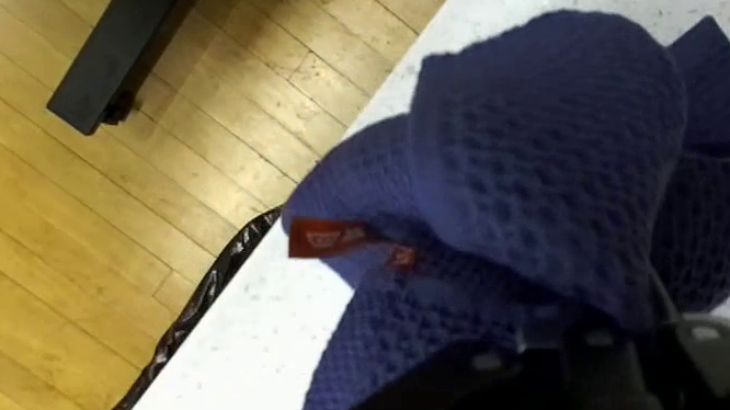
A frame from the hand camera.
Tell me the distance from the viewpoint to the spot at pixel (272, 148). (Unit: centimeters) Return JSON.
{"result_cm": 123}
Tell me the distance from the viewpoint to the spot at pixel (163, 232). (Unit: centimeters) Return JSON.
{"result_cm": 129}
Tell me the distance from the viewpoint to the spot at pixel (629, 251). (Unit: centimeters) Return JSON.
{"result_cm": 13}
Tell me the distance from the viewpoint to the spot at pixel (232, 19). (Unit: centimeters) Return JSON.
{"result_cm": 120}
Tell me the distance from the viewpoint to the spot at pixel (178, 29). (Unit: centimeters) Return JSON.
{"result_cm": 121}
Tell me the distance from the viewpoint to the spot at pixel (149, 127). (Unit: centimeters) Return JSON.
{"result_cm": 126}
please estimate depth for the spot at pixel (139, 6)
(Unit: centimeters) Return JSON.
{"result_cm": 111}
